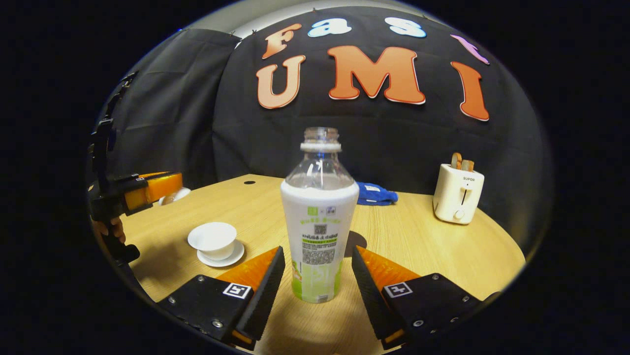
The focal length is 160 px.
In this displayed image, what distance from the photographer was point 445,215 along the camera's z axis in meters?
0.222

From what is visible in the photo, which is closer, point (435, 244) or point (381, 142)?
point (435, 244)

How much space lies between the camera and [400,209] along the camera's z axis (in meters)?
0.308

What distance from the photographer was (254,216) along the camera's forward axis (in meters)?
0.283

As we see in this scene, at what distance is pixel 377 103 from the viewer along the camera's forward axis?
1.050ft

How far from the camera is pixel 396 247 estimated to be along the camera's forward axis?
18.9cm

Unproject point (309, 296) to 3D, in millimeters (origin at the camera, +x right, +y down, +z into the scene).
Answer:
(-6, 121, 108)

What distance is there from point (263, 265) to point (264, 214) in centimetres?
20.0

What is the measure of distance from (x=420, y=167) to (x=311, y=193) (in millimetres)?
380

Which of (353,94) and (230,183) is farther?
(230,183)

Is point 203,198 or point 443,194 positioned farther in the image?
point 203,198

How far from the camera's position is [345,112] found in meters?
0.363

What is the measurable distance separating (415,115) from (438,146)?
0.347 ft

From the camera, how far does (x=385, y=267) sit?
0.302 ft

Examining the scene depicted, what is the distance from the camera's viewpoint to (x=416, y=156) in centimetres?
33.2

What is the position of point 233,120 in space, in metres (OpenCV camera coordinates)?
(-0.333, -0.278, 0.522)

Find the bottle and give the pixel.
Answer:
[320, 222]

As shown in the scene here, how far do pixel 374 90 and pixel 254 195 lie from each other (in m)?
0.435
